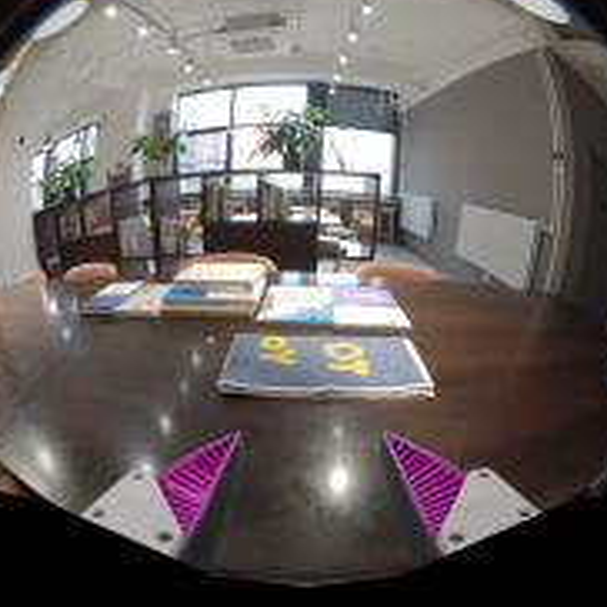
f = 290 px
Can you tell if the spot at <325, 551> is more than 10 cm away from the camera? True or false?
True
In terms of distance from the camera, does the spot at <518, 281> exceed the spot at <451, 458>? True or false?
True
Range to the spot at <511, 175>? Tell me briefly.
222 cm, roughly.
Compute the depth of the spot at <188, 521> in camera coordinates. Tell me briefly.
Somewhere near 7 cm.
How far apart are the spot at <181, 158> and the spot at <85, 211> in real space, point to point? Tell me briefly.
Straight line: 475 cm.
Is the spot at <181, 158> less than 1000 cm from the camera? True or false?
True
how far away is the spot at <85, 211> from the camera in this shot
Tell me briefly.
172 cm or so.
